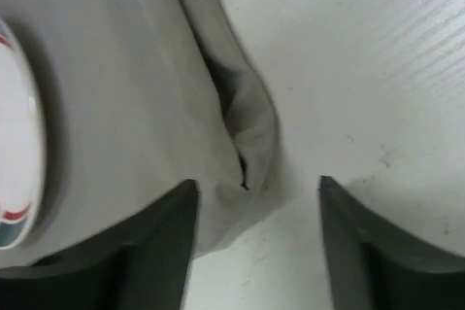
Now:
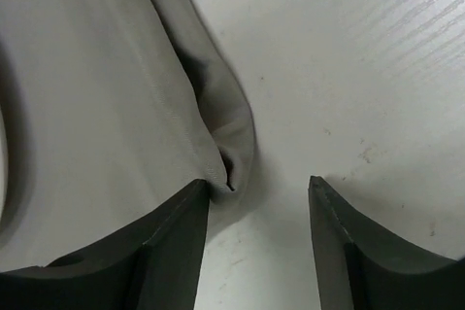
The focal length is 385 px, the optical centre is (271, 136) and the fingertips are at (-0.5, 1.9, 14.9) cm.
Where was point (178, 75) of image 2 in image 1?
[204, 85]
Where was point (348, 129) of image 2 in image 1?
[369, 136]
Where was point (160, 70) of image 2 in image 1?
[188, 81]
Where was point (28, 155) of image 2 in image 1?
[69, 157]
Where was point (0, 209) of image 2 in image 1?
[36, 207]
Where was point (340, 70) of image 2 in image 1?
[363, 82]
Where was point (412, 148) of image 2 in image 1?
[428, 153]
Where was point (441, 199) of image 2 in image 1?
[454, 201]
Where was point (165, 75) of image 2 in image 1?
[192, 85]
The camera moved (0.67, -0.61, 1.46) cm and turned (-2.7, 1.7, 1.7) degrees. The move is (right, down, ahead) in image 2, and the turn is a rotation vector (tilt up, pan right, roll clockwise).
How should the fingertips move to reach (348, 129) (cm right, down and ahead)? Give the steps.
Same point in image 1: (369, 136)
Lens distortion: small
Without the rotation = (369, 136) rotated by (2.7, -1.7, -1.7) degrees = (357, 115)
Parallax in y = 115 − 129 = -14 px
Pixels from centre = 115 − 136 = -21 px
Depth = (focal length × move down − pixels from centre × move ahead) ÷ parallax = (385 × (-0.61) − (-21) × 1.46) ÷ (-14) = (-234.85 − (-30.66)) ÷ (-14) = -204.19 ÷ (-14) = 14.6 cm
Right of the camera = (x − centre x) × depth ÷ focal length = (348 − 271) × 14.6 ÷ 385 = 2.9 cm
Down from the camera = (y − centre y) × depth ÷ focal length = (129 − 136) × 14.6 ÷ 385 = -0.3 cm
From the fingertips = (right, down, depth) − fingertips = (2.9, -0.3, 14.6) − (-0.5, 1.9, 14.9) = (3.4, -2.2, -0.3) cm
Is that point where the fingertips would close? maybe
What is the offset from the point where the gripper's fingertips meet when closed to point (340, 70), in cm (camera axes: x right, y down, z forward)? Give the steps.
Same point in image 1: (363, 82)
Lens distortion: small
Without the rotation = (363, 82) rotated by (2.7, -1.7, -1.7) degrees = (350, 61)
Parallax in x = 350 − 340 = 10 px
Pixels from centre = 350 − 271 = 79 px
Depth = (focal length × move right − pixels from centre × move ahead) ÷ parallax = (385 × 0.67 − 79 × 1.46) ÷ 10 = (257.95 − 115.34) ÷ 10 = 142.61 ÷ 10 = 14.3 cm
Right of the camera = (x − centre x) × depth ÷ focal length = (340 − 271) × 14.3 ÷ 385 = 2.6 cm
Down from the camera = (y − centre y) × depth ÷ focal length = (70 − 136) × 14.3 ÷ 385 = -2.5 cm
From the fingertips = (right, down, depth) − fingertips = (2.6, -2.5, 14.3) − (-0.5, 1.9, 14.9) = (3.1, -4.4, -0.6) cm
Is that point where the fingertips would close? no
